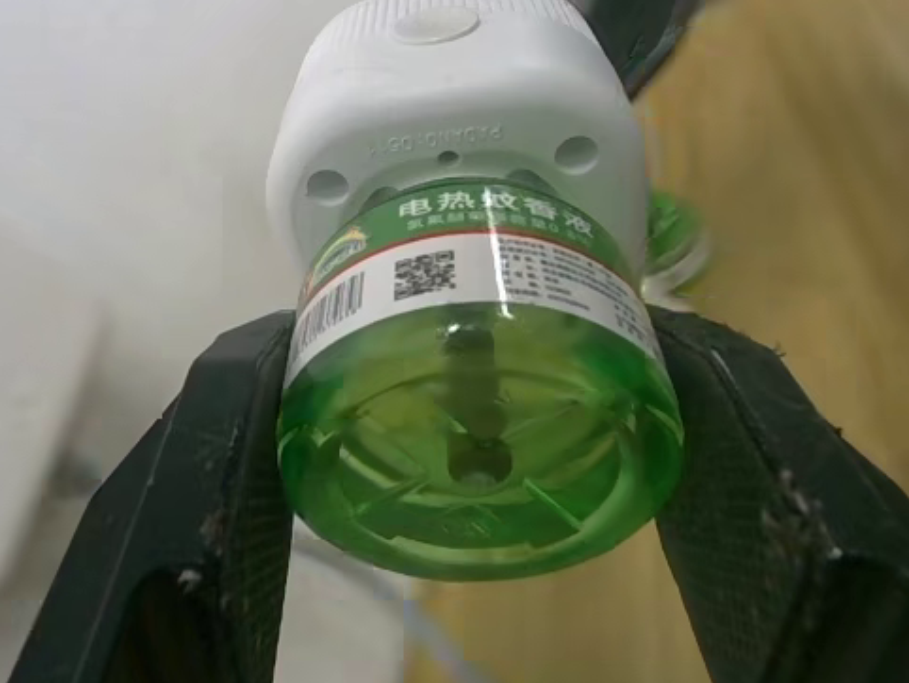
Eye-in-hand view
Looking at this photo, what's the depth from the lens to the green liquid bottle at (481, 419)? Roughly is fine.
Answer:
About 7 cm from the camera.
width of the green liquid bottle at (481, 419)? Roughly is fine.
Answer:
4 cm, roughly.
